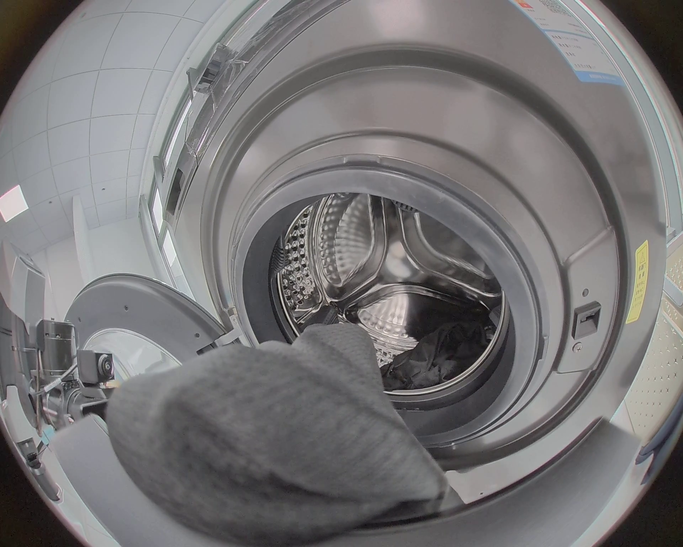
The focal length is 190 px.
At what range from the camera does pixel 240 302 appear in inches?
8.55

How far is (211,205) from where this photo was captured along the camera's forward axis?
0.182m

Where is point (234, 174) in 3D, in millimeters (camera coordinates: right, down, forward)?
(-105, -96, 152)

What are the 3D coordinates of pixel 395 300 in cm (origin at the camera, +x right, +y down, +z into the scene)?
(13.2, 6.9, 43.8)

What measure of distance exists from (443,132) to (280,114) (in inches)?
4.46

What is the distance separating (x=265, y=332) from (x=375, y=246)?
0.918ft

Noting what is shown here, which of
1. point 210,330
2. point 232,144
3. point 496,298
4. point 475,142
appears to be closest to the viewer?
point 475,142

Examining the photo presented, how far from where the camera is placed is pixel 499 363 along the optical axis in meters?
0.135

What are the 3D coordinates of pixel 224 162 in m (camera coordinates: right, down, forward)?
(-0.117, -0.109, 0.148)

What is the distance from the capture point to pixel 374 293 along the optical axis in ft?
1.484

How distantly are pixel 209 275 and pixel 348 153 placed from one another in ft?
0.861

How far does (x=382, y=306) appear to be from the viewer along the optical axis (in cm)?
46.5

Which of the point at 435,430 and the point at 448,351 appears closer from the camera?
the point at 435,430

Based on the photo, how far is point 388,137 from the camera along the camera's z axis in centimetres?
8.8

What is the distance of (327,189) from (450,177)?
0.233ft

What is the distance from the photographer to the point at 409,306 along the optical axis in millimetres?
426

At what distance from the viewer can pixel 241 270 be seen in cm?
19.0

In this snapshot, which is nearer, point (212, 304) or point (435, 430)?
point (435, 430)

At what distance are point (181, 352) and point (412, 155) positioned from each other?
13.69 inches

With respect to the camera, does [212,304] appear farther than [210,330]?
Yes

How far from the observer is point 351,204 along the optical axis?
0.425 metres

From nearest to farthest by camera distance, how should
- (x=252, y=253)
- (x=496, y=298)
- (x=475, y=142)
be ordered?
1. (x=475, y=142)
2. (x=252, y=253)
3. (x=496, y=298)

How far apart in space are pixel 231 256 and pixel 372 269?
11.99 inches
